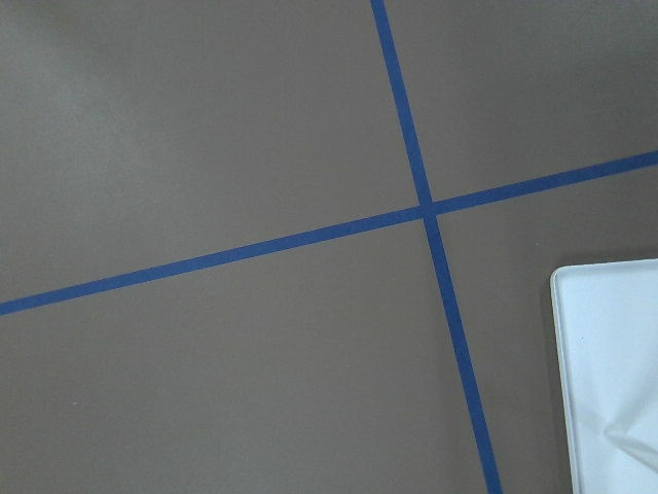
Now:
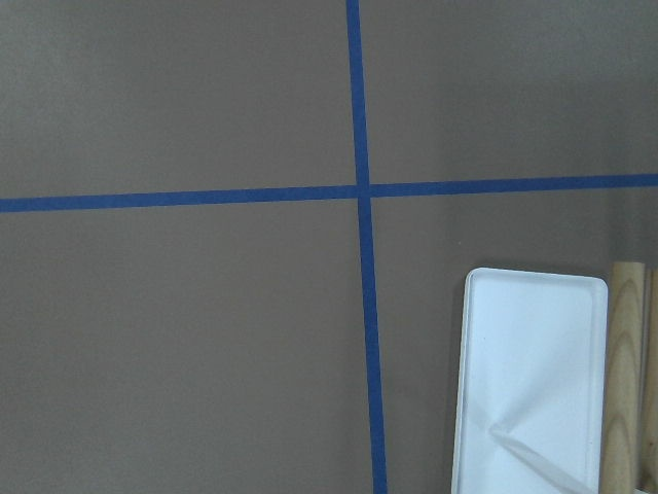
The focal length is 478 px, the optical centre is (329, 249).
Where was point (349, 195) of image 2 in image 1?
[414, 216]
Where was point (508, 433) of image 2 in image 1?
[625, 433]
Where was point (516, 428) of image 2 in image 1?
[634, 427]
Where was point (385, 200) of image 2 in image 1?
[450, 215]
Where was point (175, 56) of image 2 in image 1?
[229, 119]
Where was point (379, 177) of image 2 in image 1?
[441, 193]
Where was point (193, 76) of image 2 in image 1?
[248, 134]
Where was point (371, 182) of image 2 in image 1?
[434, 200]
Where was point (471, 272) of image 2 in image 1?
[554, 272]
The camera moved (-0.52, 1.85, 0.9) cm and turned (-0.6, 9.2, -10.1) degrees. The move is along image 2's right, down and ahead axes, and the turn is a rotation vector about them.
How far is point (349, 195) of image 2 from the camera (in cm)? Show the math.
Match in image 1: (414, 216)
Lens distortion: small
Without the rotation = (414, 216) rotated by (0.6, -9.2, 10.1) degrees = (342, 220)
Parallax in y = 220 − 195 = 25 px
Pixels from centre = 220 − 249 = -29 px
Depth = (focal length × move down − pixels from centre × move ahead) / parallax = (478 × 1.85 − (-29) × 0.9) / 25 = (884.3 − (-26.1)) / 25 = 910.4 / 25 = 36.4 cm
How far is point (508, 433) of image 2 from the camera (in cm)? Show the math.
Match in image 1: (625, 433)
Lens distortion: small
Without the rotation = (625, 433) rotated by (0.6, -9.2, 10.1) degrees = (495, 453)
Parallax in y = 453 − 433 = 20 px
Pixels from centre = 453 − 249 = 204 px
Depth = (focal length × move down − pixels from centre × move ahead) / parallax = (478 × 1.85 − 204 × 0.9) / 20 = (884.3 − 183.6) / 20 = 700.7 / 20 = 35.0 cm
